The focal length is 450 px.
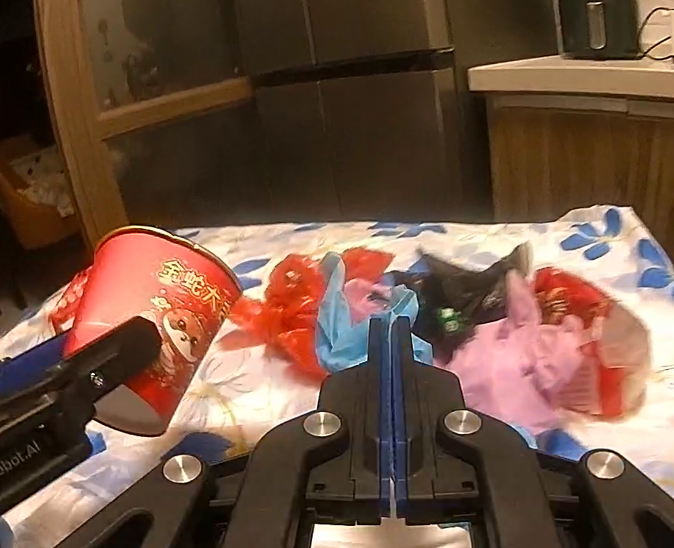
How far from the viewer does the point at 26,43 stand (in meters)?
2.038

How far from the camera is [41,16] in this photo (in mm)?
874

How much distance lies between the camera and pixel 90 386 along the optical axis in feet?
0.425

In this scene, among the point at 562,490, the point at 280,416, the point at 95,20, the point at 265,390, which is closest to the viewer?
the point at 562,490

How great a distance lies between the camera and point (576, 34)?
35.18 inches

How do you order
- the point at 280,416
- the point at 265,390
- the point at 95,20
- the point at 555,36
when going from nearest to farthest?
the point at 280,416 < the point at 265,390 < the point at 95,20 < the point at 555,36

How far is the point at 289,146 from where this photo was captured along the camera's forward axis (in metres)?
1.280

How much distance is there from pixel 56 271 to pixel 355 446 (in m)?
2.296

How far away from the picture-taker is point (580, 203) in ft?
2.738

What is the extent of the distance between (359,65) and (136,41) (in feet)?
2.318

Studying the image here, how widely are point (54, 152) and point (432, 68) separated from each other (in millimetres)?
2120

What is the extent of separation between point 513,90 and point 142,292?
86.5 cm

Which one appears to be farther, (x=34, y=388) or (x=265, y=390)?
(x=265, y=390)

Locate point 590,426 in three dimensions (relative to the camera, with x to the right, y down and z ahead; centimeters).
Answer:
(14.6, 9.5, 22.9)

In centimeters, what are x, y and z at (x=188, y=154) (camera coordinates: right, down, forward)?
(-46.8, -36.1, 133.1)

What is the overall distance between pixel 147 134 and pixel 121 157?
10.4 centimetres

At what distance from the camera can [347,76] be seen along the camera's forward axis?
99.0cm

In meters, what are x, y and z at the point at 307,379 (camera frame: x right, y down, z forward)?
(-0.022, 0.076, 0.321)

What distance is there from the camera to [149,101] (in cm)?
117.4

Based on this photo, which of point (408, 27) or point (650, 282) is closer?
point (650, 282)

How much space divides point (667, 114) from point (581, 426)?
694 mm

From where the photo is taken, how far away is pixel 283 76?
3.868 feet

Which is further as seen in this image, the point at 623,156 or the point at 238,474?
the point at 623,156
